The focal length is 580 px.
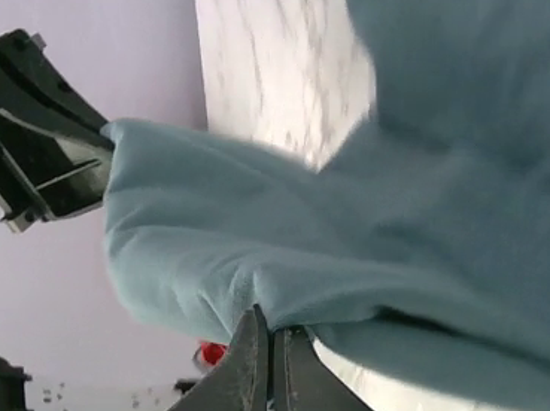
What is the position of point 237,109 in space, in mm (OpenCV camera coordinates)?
(-46, -117, 727)

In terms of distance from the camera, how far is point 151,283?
0.189 metres

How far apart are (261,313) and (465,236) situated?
0.417 ft

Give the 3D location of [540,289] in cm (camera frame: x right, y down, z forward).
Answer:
(9.3, 3.0, 20.2)

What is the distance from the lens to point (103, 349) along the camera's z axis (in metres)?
1.008

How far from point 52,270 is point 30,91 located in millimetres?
667

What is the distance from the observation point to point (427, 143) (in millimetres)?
325

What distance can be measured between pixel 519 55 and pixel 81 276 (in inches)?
32.98

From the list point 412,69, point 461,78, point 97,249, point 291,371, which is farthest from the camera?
point 97,249

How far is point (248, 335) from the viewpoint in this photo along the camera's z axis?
0.121m

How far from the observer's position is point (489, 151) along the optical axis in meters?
0.280

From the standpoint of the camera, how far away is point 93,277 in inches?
37.98

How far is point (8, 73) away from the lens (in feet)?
1.078

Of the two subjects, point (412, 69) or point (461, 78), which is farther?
point (412, 69)

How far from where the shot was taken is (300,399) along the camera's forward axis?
87 millimetres

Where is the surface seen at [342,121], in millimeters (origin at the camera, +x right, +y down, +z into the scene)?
(52, -64, 454)

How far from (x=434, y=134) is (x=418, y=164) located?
0.072ft

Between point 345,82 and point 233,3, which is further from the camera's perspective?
point 233,3

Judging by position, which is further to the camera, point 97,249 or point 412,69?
point 97,249

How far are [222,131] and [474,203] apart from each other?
597 millimetres

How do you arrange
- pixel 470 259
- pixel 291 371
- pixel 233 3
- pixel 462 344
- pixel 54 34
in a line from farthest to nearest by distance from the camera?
pixel 54 34 > pixel 233 3 > pixel 470 259 > pixel 462 344 > pixel 291 371

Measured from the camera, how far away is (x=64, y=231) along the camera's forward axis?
36.36 inches

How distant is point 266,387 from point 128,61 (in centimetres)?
85.1
